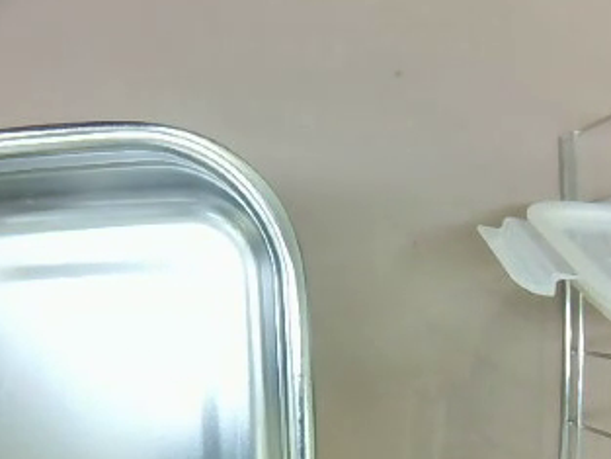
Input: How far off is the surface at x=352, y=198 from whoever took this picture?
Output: Around 13.8 in.
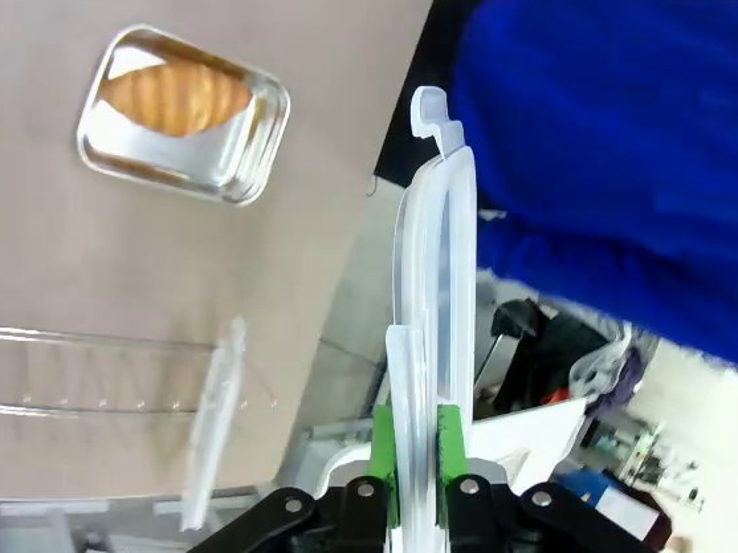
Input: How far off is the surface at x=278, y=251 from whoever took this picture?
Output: Around 21.7 in.
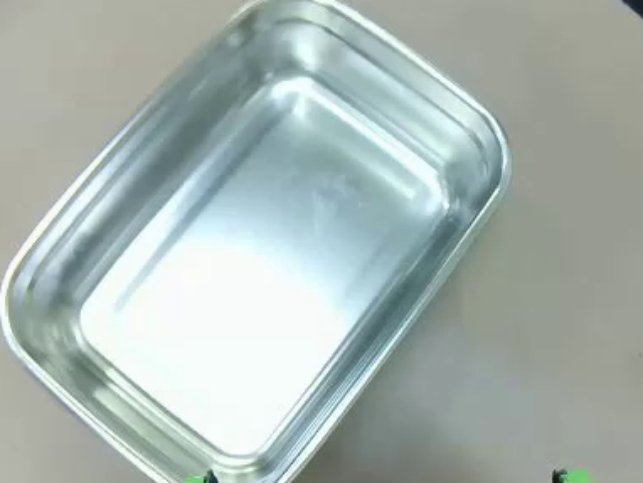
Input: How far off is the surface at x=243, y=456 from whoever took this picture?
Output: Around 9.4 in.
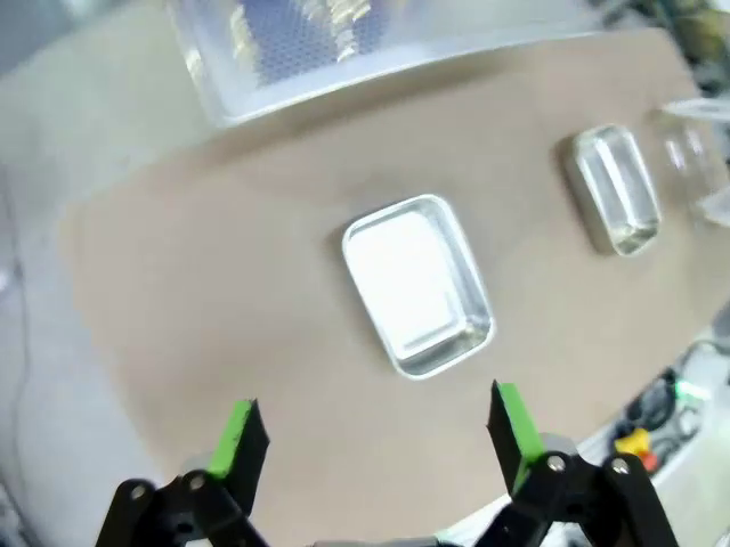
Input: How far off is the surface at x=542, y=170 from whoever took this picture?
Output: Around 21.5 in.
